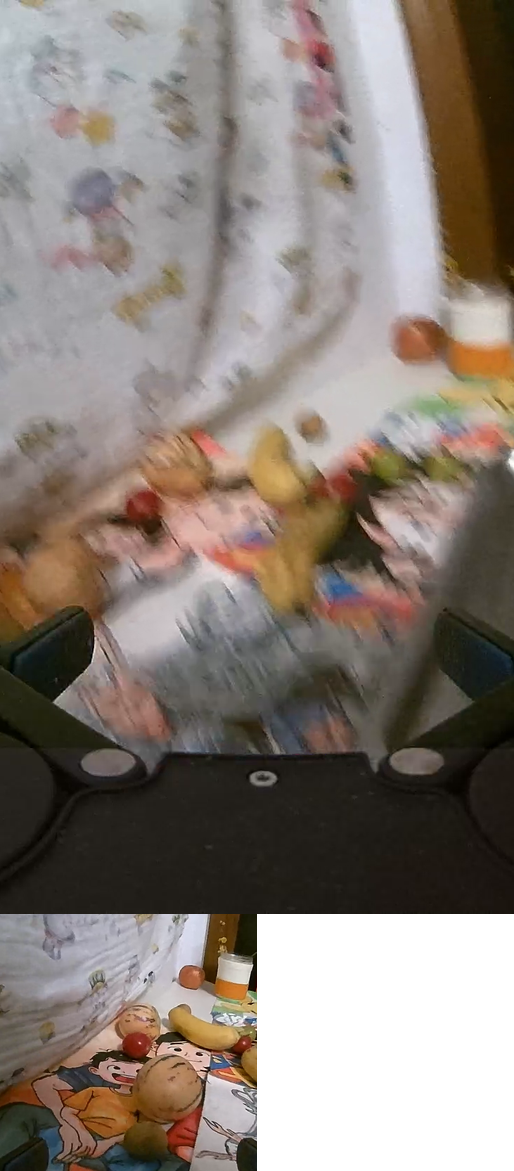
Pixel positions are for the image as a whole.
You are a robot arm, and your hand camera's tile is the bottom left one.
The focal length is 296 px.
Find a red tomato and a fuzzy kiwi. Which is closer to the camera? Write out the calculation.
Red tomato: at (136, 1045), depth: about 31.9 cm
Fuzzy kiwi: at (146, 1138), depth: about 18.4 cm
Compare the depths: 18.4 < 31.9
Closer to the camera: fuzzy kiwi
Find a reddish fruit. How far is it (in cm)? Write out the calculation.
Location: (191, 977)
Endpoints: (178, 974), (204, 980)
Size in pixels = sqrt((204 - 178)^2 + (980 - 974)^2) = 27 px
True size: about 6.4 cm
Depth = focal length * true size / size in pixels = 296 * 6.4 / 27 = 70.2 cm
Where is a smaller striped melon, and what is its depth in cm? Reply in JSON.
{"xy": [139, 1021], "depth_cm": 34.2}
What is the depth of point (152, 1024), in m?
0.347
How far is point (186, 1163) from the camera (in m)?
0.195
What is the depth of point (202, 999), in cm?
62.2
